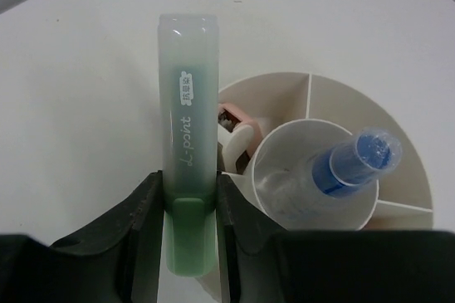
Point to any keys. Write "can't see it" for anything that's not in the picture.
can't see it
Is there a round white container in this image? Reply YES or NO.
YES.
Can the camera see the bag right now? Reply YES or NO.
NO.
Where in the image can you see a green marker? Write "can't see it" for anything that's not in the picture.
x=187, y=134
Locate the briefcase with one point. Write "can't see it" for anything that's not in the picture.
can't see it
